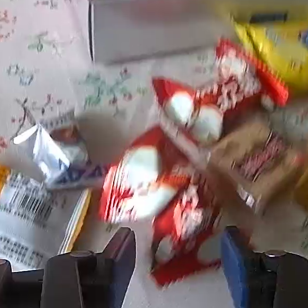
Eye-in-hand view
* **the point at x=213, y=62 distance to camera (millimeters):** 251
* **shallower of the point at x=51, y=184 and the red packet near x=181, y=242:** red packet near x=181, y=242
* **the point at x=103, y=298 z-depth (millimeters):** 98
* **estimated 3D distance, the point at x=295, y=269 to the red packet near x=181, y=242 (millimeters):** 64
* **depth to the point at x=295, y=269 (millimeters):** 90
* **depth of the point at x=219, y=273 (millimeters):** 166
